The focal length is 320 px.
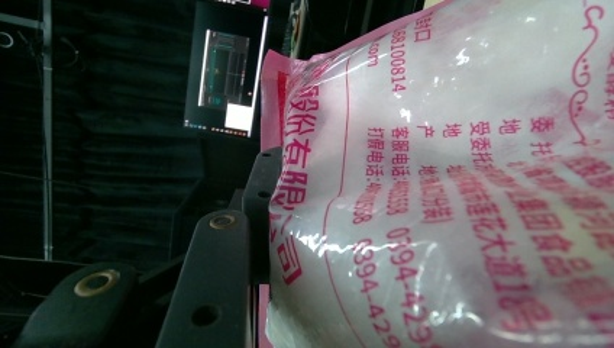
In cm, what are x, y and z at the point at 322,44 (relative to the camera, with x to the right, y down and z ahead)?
(6.2, -53.3, 128.7)

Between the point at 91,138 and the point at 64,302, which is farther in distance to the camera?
the point at 91,138

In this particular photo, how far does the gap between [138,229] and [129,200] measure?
229 millimetres

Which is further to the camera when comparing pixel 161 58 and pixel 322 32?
pixel 161 58

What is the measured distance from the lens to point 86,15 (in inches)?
77.12

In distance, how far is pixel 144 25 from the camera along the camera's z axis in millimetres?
1992

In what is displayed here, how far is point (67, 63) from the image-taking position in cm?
202.7

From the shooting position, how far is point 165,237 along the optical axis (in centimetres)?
235.1

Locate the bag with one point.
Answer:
(448, 189)

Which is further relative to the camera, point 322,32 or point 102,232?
point 102,232

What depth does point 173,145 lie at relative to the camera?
2190 millimetres

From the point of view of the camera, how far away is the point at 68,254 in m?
2.37

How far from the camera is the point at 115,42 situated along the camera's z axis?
6.596 feet

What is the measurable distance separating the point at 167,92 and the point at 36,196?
124.4cm

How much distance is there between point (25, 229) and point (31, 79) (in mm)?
1107

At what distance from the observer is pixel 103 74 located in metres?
2.06

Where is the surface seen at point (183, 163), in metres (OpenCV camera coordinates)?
(-0.877, -0.079, 2.221)

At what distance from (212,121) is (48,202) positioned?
148.4cm
